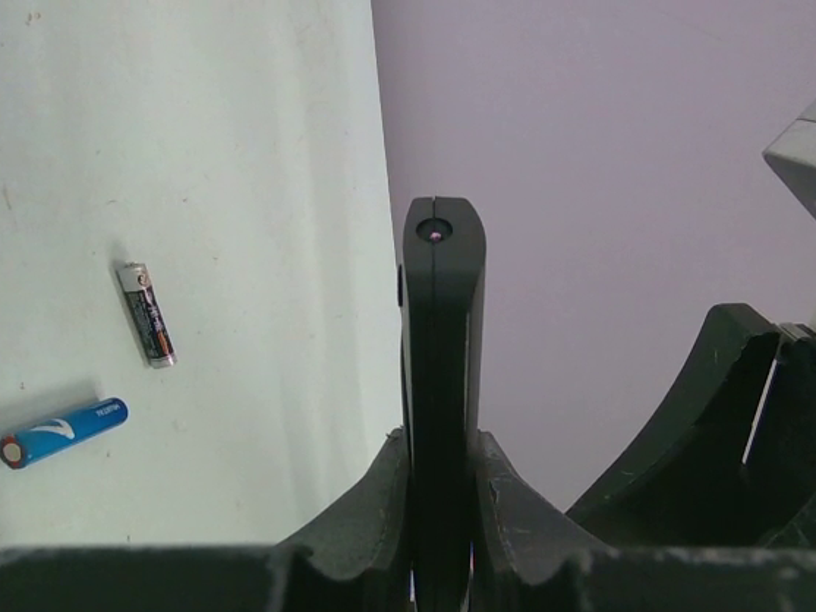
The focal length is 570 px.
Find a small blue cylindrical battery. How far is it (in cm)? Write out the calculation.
Pixel: (52, 435)
Edge pixels: (2, 457), (124, 403)
Apparent size = √((124 - 2)² + (457 - 403)²) = 133 px
Actual size ≈ 4.2 cm
Distance from the camera = focal length × actual size / apparent size = 570 × 4.2 / 133 = 18.0 cm
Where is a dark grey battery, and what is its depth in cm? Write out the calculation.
Pixel: (132, 274)
Edge pixels: (129, 264), (163, 366)
Apparent size = √((163 - 129)² + (366 - 264)²) = 108 px
Actual size ≈ 4.2 cm
Distance from the camera = focal length × actual size / apparent size = 570 × 4.2 / 108 = 22.2 cm
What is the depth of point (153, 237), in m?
0.24
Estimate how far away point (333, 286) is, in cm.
45.3
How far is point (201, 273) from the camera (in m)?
0.28
